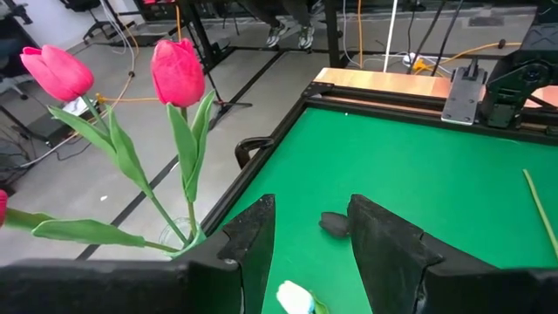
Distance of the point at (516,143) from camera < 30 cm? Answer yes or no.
no
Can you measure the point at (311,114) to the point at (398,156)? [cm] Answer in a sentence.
The segment joining the point at (311,114) and the point at (398,156) has a length of 22.6 cm.
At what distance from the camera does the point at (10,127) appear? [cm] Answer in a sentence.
The z-distance from the camera to the point at (10,127) is 303.2 cm.
